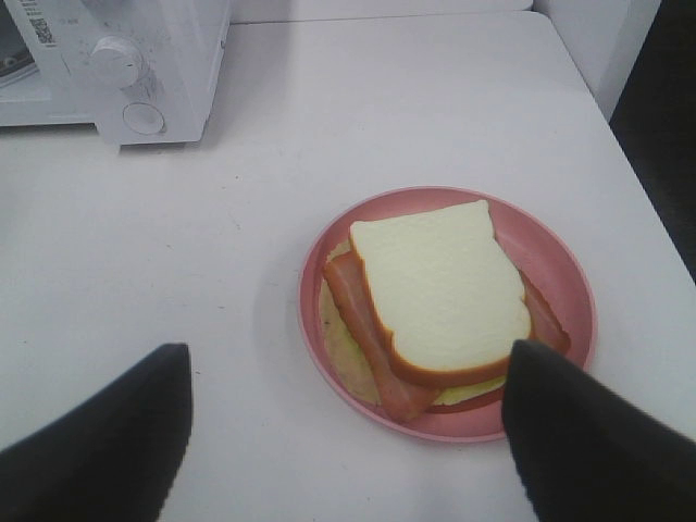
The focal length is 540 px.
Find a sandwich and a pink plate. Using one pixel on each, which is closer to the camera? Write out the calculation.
Sandwich: at (426, 305), depth ≈ 35.5 cm
Pink plate: at (535, 249), depth ≈ 42.3 cm
Compare the depths: 35.5 < 42.3
Closer: sandwich
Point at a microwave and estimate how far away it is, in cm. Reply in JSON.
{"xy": [128, 67], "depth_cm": 44.0}
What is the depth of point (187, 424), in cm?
11.7
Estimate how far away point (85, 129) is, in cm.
56.4
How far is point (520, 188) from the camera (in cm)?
49.3
